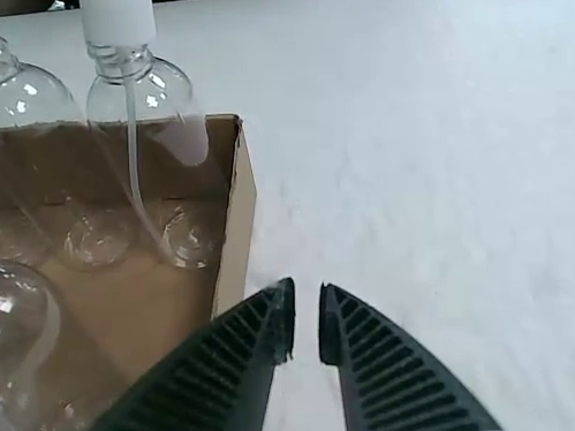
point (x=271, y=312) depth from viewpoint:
12.5 centimetres.
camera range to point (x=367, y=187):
32.8 centimetres.
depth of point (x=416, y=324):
24.3 centimetres.
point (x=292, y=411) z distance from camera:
22.3 centimetres.
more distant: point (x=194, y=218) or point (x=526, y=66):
Point (x=526, y=66).
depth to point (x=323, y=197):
32.5 centimetres.
